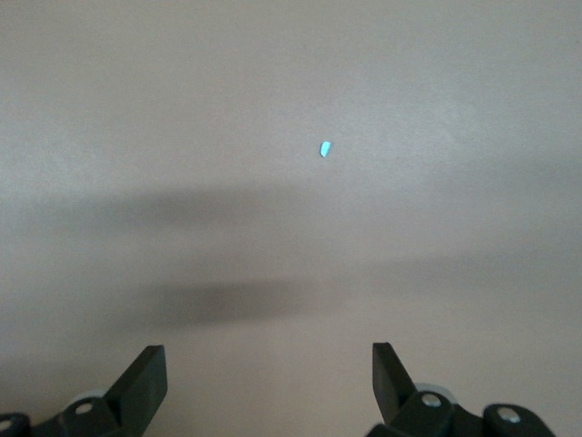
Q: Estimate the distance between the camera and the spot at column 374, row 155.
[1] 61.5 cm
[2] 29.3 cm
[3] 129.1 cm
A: 2
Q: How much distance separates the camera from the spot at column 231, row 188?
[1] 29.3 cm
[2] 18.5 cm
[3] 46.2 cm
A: 1
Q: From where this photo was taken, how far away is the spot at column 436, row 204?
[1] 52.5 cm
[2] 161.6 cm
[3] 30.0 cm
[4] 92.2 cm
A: 3
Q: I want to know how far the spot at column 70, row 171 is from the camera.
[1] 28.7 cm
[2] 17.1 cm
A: 1
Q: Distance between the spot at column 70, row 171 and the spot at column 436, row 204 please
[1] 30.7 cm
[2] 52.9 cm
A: 1
